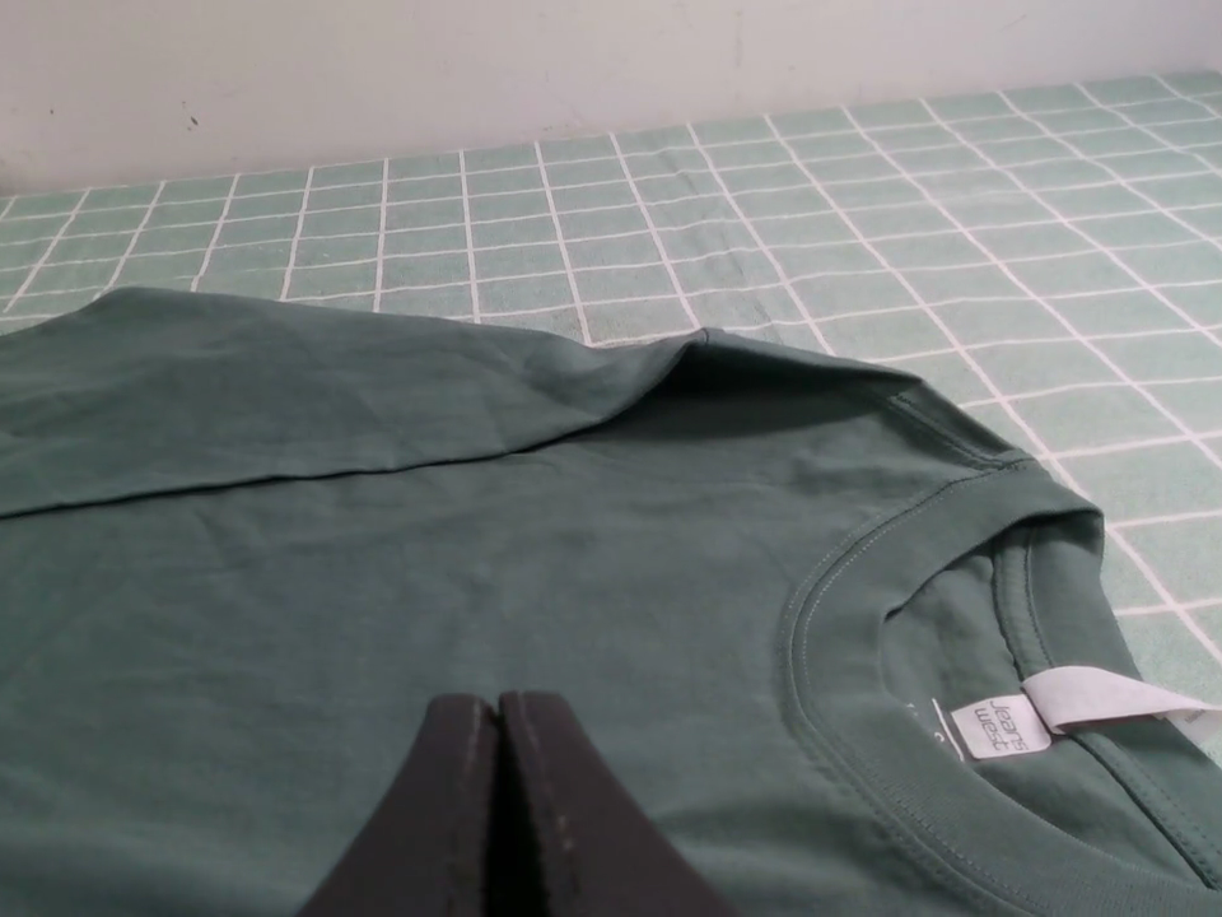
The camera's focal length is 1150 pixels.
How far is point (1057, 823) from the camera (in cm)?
28.2
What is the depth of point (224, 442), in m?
0.471
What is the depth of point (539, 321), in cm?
54.5
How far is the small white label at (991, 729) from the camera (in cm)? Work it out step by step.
Actual size ≈ 2.1 cm
Edge pixels: (963, 737), (1039, 718)
Size in the image = √((1039 − 963)² + (737 − 718)²) = 78 px
Distance = focal length × actual size / size in the image = 1150 × 2.1 / 78 = 31.0 cm
